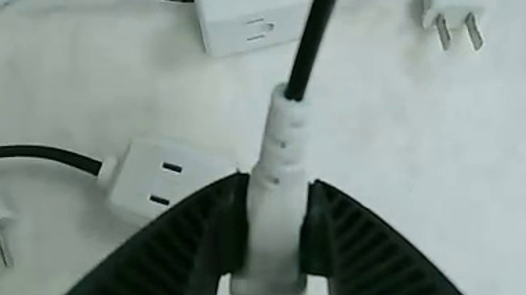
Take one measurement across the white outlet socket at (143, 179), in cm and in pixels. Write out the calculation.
True span ≈ 3.5 cm
Edges: (108, 200), (196, 149)
Span in the image = √((196 - 108)² + (200 - 149)²) = 102 px
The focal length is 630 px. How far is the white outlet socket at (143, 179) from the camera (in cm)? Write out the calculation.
Depth = focal length · true span / span in the image = 630 · 3.5 / 102 = 21.6 cm
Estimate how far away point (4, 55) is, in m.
0.255
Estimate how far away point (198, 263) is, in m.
0.103
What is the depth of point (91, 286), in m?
0.095
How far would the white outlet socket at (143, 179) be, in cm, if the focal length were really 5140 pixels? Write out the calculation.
Depth = focal length · true span / span in the image = 5140 · 3.5 / 102 = 176.4 cm
